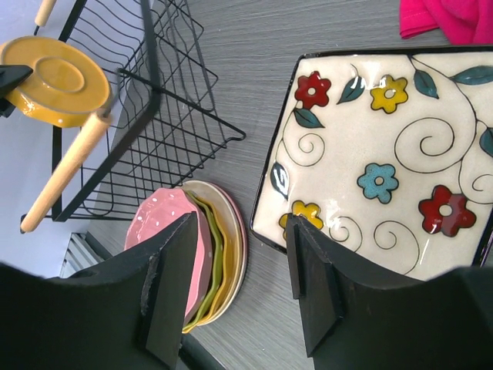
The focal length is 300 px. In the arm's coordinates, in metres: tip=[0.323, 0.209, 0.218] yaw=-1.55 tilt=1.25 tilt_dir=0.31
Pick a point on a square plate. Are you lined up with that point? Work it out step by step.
Square plate: pixel (380, 152)
Going straight down, the gripper lands at: (361, 242)
Offset right in the image: about 0.027 m
Offset up in the image: about 0.078 m
Image right, in the arm's axes = (cos(yaw), sin(yaw)) = (cos(-1.55), sin(-1.55)) = (0.021, -1.000)
Image up, in the arm's axes = (-sin(yaw), cos(yaw)) = (1.000, 0.021)
Move = offset right * image right + offset up * image up = 0.027 * (0.021, -1.000) + 0.078 * (1.000, 0.021) = (0.079, -0.025) m
Goal = tip + move = (0.323, 0.209) + (0.079, -0.025) = (0.402, 0.184) m
Distance to move = sqrt(0.079^2 + (-0.025)^2) = 0.083 m
Lined up (within 0.02 m)? 0.083 >= 0.02, so no
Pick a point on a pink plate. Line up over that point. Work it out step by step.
Pink plate: pixel (166, 204)
Going straight down, the gripper lands at: (361, 242)
Offset right in the image: about -0.259 m
Offset up in the image: about 0.063 m
Image right, in the arm's axes = (cos(yaw), sin(yaw)) = (cos(-1.55), sin(-1.55)) = (0.021, -1.000)
Image up, in the arm's axes = (-sin(yaw), cos(yaw)) = (1.000, 0.021)
Move = offset right * image right + offset up * image up = -0.259 * (0.021, -1.000) + 0.063 * (1.000, 0.021) = (0.058, 0.260) m
Goal = tip + move = (0.323, 0.209) + (0.058, 0.260) = (0.381, 0.469) m
Distance to move = sqrt(0.058^2 + 0.260^2) = 0.266 m
Lined up to begin with (within 0.02 m)? 0.266 >= 0.02, so no
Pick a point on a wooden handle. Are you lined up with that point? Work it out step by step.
Wooden handle: pixel (96, 125)
Going straight down, the gripper lands at: (361, 242)
Offset right in the image: about -0.175 m
Offset up in the image: about 0.105 m
Image right, in the arm's axes = (cos(yaw), sin(yaw)) = (cos(-1.55), sin(-1.55)) = (0.021, -1.000)
Image up, in the arm's axes = (-sin(yaw), cos(yaw)) = (1.000, 0.021)
Move = offset right * image right + offset up * image up = -0.175 * (0.021, -1.000) + 0.105 * (1.000, 0.021) = (0.101, 0.177) m
Goal = tip + move = (0.323, 0.209) + (0.101, 0.177) = (0.424, 0.386) m
Distance to move = sqrt(0.101^2 + 0.177^2) = 0.204 m
Lined up (within 0.02 m)? 0.204 >= 0.02, so no
